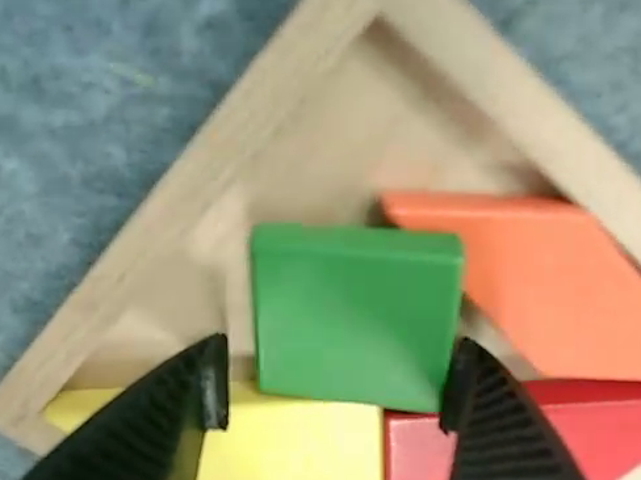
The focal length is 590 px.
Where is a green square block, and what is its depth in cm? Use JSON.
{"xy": [351, 303], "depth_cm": 10.9}
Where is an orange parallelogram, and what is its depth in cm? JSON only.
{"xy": [549, 277], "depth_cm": 10.8}
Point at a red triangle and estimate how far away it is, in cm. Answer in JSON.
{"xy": [599, 436], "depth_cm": 12.2}
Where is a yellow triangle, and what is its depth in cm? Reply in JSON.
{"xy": [285, 467], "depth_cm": 12.8}
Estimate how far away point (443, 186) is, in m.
0.110
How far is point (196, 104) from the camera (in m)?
0.105
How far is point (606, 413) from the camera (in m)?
0.120
